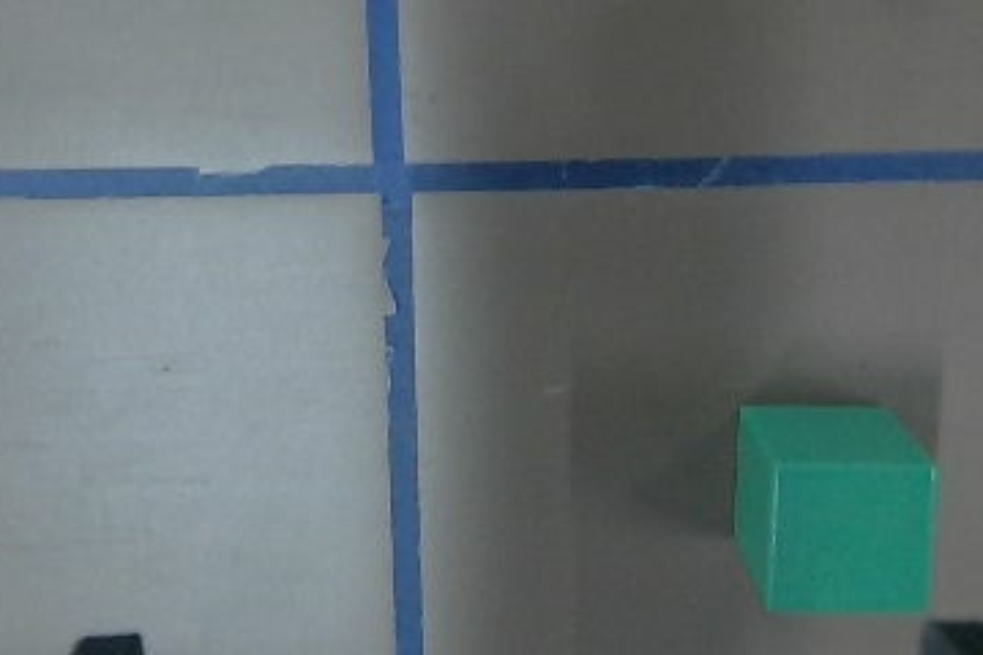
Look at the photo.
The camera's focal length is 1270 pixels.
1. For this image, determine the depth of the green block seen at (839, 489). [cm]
37.9 cm
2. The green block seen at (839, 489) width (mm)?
63 mm
